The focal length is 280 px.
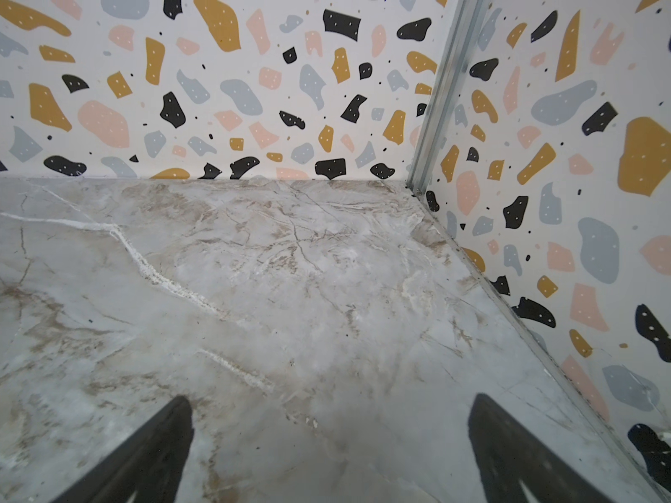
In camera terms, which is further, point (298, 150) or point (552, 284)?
point (298, 150)

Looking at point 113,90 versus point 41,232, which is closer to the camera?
point 41,232

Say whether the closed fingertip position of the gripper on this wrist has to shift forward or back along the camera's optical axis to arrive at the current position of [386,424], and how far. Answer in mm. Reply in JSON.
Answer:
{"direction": "forward", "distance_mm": 110}

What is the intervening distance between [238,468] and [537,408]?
8.95 inches

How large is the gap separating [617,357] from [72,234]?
0.562 m

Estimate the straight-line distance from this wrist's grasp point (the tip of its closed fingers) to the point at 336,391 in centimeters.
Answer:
13.3

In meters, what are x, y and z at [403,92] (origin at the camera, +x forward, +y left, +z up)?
(0.457, -0.110, 0.242)

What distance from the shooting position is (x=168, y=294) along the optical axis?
0.858 ft

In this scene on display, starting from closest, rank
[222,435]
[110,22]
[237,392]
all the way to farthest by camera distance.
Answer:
1. [222,435]
2. [237,392]
3. [110,22]

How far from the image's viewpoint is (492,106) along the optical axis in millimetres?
391

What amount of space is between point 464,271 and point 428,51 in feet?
1.054

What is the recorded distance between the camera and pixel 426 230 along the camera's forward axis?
39.8cm

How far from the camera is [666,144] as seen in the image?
0.234 m

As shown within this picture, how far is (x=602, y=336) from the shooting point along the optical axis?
280 millimetres

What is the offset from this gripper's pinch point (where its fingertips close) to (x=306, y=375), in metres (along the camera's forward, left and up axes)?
(0.128, 0.021, -0.042)

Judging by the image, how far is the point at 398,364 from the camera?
0.790 feet

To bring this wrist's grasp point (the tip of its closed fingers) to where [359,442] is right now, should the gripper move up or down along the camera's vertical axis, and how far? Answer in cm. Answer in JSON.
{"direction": "down", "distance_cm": 7.2}

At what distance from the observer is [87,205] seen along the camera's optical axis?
343 millimetres

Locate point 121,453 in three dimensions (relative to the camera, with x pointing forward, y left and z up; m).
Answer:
(0.068, 0.052, -0.046)

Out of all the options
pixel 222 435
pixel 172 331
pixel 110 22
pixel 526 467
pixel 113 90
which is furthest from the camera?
pixel 113 90

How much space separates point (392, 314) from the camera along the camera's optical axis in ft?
0.918

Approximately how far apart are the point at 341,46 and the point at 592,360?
466 mm

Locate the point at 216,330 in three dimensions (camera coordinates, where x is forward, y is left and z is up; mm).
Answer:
(242, 103, -63)

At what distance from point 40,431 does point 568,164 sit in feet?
1.610

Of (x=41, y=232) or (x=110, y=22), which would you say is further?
(x=110, y=22)

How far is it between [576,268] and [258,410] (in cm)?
33.5

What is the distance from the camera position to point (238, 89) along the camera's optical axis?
401mm
